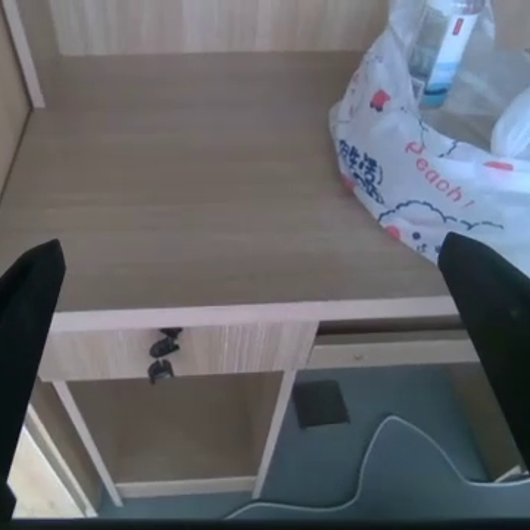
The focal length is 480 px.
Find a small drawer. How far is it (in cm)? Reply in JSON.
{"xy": [245, 348], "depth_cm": 51.0}
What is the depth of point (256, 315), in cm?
43.5
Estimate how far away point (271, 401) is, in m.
0.70
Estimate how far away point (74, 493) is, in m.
0.83
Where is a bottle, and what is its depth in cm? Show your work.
Pixel: (429, 59)
Edge pixels: (417, 38), (461, 56)
Span in pixels = √((461 - 417)² + (56 - 38)²) = 48 px
Actual span ≈ 5.2 cm
Depth = focal length · actual span / span in pixels = 480 · 5.2 / 48 = 52.0 cm
